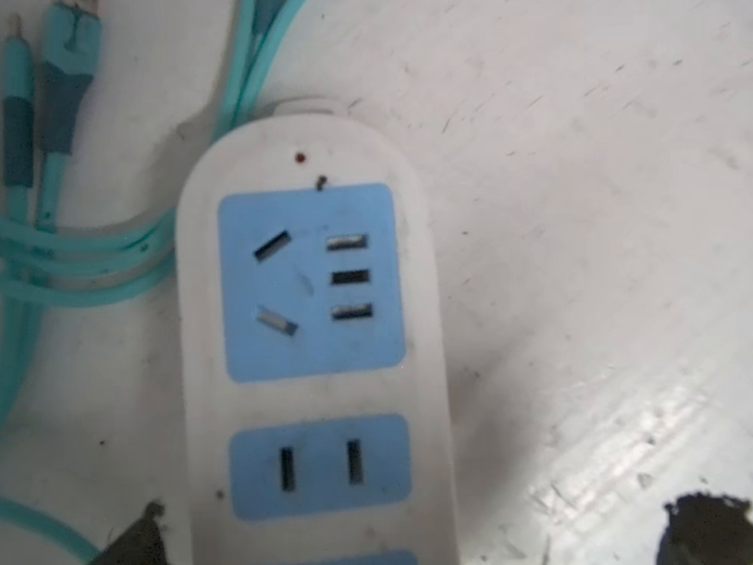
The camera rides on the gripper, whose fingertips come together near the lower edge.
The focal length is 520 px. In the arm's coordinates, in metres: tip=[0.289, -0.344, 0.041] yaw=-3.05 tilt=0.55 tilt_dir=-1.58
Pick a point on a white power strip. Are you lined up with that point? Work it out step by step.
White power strip: pixel (313, 401)
Going straight down, the gripper lands at: (402, 533)
Error right in the image: about -0.017 m
Error up in the image: about 0.024 m
Image right, in the arm's axes = (cos(yaw), sin(yaw)) = (cos(-3.05), sin(-3.05)) = (-0.996, -0.091)
Image up, in the arm's axes = (-sin(yaw), cos(yaw)) = (0.091, -0.996)
Move = error right * image right + error up * image up = -0.017 * (-0.996, -0.091) + 0.024 * (0.091, -0.996) = (0.019, -0.022) m
Target = tip + move = (0.289, -0.344) + (0.019, -0.022) = (0.308, -0.366) m
Length of the move = sqrt(0.019^2 + (-0.022)^2) = 0.029 m
Lined up (within 0.02 m)? 0.029 >= 0.02, so no
